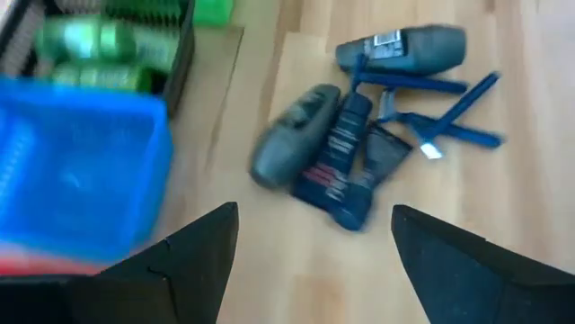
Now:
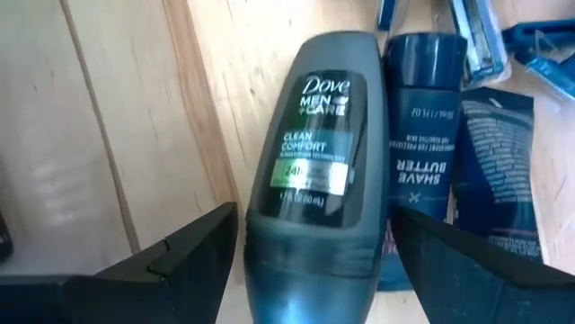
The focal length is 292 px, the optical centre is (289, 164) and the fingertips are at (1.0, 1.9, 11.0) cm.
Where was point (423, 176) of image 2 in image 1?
[340, 147]
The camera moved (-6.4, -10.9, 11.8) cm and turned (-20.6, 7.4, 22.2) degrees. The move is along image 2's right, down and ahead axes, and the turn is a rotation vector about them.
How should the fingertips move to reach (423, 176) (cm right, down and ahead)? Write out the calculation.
Match in image 1: (340, 147)
Lens distortion: small
Corrected for the turn = (340, 147) rotated by (20.6, -7.4, -22.2) degrees = (273, 25)
Disparity in y = 25 - 176 = -151 px
Pixels from centre = 25 - 164 = -139 px
Depth = (focal length × move down - pixels from centre × move ahead) / disparity = (292 × (-10.9) - (-139) × 11.8) / (-151) = (-3182.8 - (-1640.2)) / (-151) = -1542.6 / (-151) = 10.2 cm
Right of the camera = (x - centre x) × depth / focal length = (423 - 289) × 10.2 / 292 = 4.7 cm
Down from the camera = (y - centre y) × depth / focal length = (176 - 164) × 10.2 / 292 = 0.4 cm
Offset = (right, down, depth) - fingertips = (4.7, 0.4, 10.2) - (1.0, 1.9, 11.0) = (3.7, -1.5, -0.8) cm
Between the fingers? maybe
